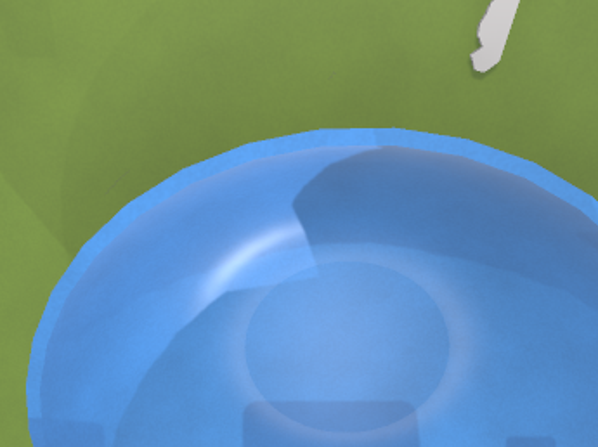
Estimate the camera's range to the spot at x=333, y=255.
=> about 5.8 inches
Estimate the camera's range to the bowl at x=357, y=390.
=> about 6.5 inches
Estimate the camera's range to the spot at x=579, y=276.
=> about 4.9 inches
